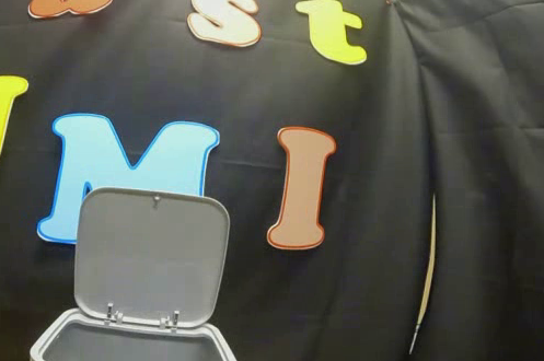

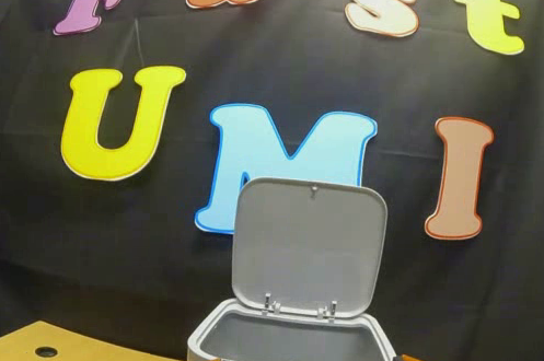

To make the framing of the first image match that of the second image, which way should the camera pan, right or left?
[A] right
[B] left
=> [B]
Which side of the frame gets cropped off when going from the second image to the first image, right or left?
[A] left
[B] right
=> [A]
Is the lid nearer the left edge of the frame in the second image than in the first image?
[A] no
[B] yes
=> [A]
